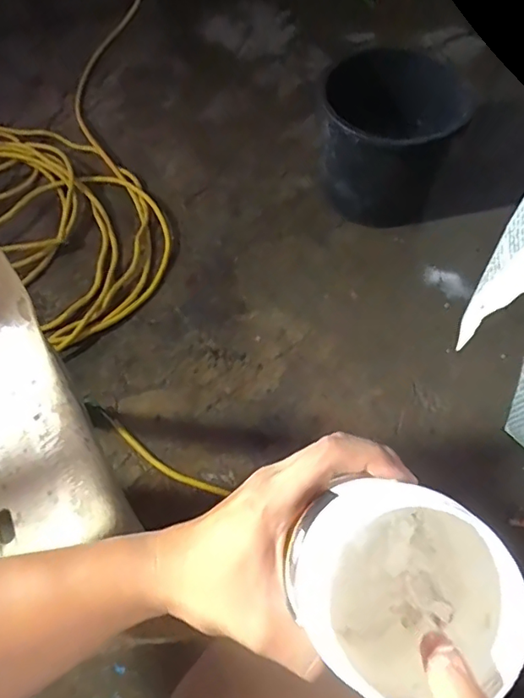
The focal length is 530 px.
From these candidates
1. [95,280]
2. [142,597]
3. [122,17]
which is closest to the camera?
[142,597]

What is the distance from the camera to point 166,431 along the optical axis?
2.742 ft

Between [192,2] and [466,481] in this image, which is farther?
[192,2]

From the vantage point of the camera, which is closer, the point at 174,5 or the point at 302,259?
the point at 302,259

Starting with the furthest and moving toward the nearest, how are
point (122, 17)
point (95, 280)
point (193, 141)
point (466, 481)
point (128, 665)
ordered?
point (122, 17) → point (193, 141) → point (95, 280) → point (466, 481) → point (128, 665)

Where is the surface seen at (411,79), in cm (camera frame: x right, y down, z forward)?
(26.6, -48.2, 94.2)

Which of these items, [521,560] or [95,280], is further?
[95,280]

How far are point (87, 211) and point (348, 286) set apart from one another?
53.0cm

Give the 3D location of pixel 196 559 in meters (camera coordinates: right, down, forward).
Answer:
(-0.038, 0.122, 0.307)

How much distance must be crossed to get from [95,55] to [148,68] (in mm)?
128

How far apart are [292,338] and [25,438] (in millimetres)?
543

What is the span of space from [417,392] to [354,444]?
1.984ft

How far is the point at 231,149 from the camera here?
1123 millimetres

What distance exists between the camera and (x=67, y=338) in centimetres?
90.1

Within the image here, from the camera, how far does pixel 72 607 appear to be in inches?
12.11

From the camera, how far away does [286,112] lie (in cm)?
115.5

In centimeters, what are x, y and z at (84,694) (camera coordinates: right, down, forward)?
(-22.7, 44.0, 67.2)

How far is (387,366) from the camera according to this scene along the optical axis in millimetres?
881

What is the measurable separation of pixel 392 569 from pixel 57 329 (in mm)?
740

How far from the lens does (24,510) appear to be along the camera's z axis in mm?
406

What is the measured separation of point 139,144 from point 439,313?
29.15 inches

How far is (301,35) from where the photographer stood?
1.310 m

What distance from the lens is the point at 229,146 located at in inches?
44.32
